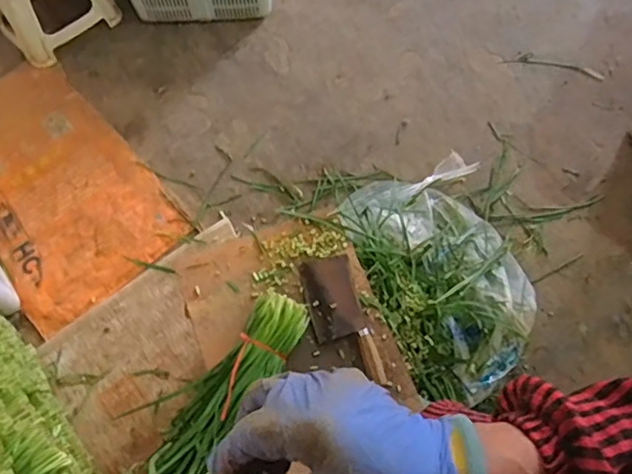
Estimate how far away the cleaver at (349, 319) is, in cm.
110.9
